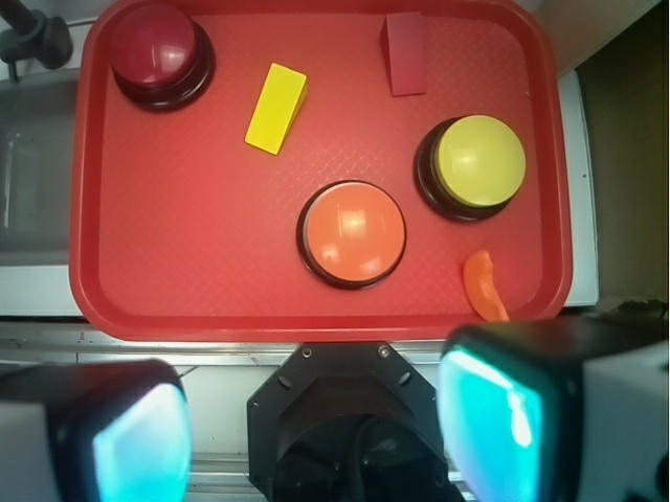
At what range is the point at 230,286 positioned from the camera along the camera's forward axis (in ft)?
0.921

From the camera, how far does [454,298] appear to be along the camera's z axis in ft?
0.939

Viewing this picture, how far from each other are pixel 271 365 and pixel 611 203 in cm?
33.3

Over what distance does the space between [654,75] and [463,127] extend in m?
0.159

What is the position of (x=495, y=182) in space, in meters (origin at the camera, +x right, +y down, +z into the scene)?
(0.133, -0.055, 0.253)

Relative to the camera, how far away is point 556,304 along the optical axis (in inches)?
11.18

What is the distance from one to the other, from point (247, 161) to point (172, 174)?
2.50 inches

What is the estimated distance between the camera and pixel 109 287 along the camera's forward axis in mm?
278

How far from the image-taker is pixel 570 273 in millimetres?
284

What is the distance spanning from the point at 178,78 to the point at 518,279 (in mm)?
326

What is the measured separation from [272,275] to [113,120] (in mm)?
190

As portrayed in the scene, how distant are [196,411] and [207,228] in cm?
15.3

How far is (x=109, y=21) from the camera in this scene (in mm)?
278

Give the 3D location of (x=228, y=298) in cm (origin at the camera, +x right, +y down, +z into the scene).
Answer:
(-7.3, 3.5, 28.0)

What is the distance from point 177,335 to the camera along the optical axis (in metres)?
0.270

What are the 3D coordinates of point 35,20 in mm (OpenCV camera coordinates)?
(-246, -205, 261)

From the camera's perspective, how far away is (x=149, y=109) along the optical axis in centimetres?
28.4

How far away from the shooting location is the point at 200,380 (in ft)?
0.933
